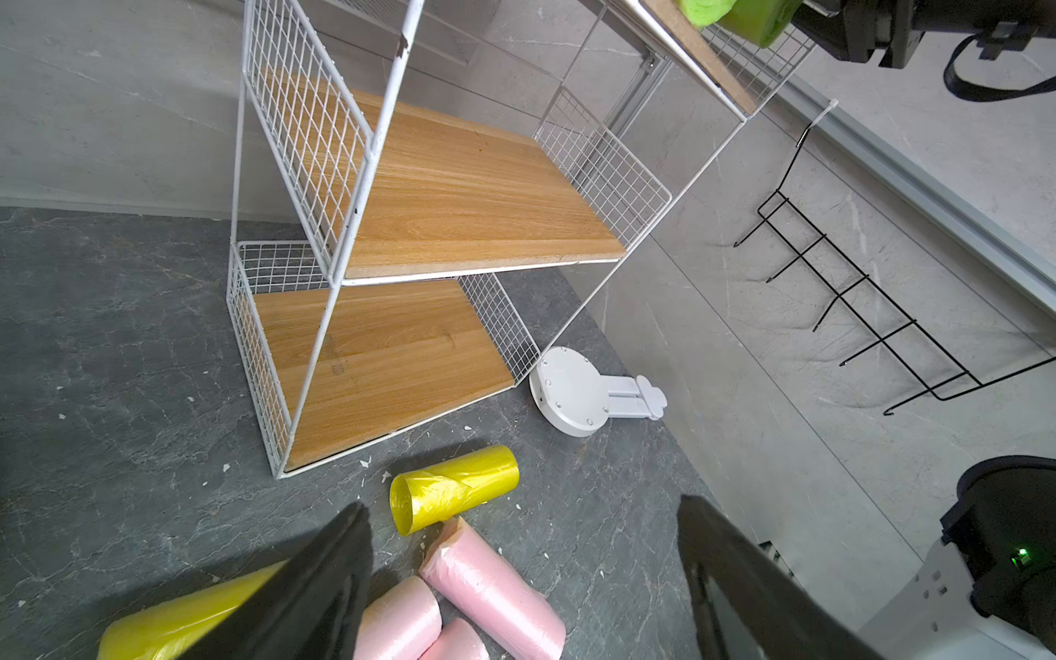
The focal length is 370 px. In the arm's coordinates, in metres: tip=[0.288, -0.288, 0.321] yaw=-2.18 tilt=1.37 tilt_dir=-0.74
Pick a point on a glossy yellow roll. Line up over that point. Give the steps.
Glossy yellow roll: pixel (155, 633)
Going straight down, the gripper lands: below the image
Offset right in the image ≈ -0.100 m
Offset up in the image ≈ 0.013 m
Image right, in the arm's axes = (cos(yaw), sin(yaw)) = (cos(-2.18), sin(-2.18)) = (-0.572, -0.820)
Image up, in the arm's axes = (-sin(yaw), cos(yaw)) = (0.820, -0.572)
Move = offset right · image right + offset up · image up = -0.100 · (-0.572, -0.820) + 0.013 · (0.820, -0.572) = (0.068, 0.075) m
New position = tip + move = (0.288, -0.288) + (0.068, 0.075) = (0.356, -0.213) m
Distance to move = √(0.068² + 0.075²) = 0.101 m
Lined up already (within 0.02 m)? 0.101 ≥ 0.02, so no
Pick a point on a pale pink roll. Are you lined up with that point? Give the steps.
Pale pink roll: pixel (463, 569)
Going straight down, the gripper lands: below the image
Offset right in the image ≈ 0.089 m
Offset up in the image ≈ 0.073 m
Image right, in the arm's axes = (cos(yaw), sin(yaw)) = (cos(-2.18), sin(-2.18)) = (-0.572, -0.820)
Image up, in the arm's axes = (-sin(yaw), cos(yaw)) = (0.820, -0.572)
Move = offset right · image right + offset up · image up = 0.089 · (-0.572, -0.820) + 0.073 · (0.820, -0.572) = (0.009, -0.115) m
New position = tip + move = (0.288, -0.288) + (0.009, -0.115) = (0.297, -0.403) m
Distance to move = √(0.009² + (-0.115)²) = 0.115 m
Lined up (within 0.02 m)? 0.115 ≥ 0.02, so no
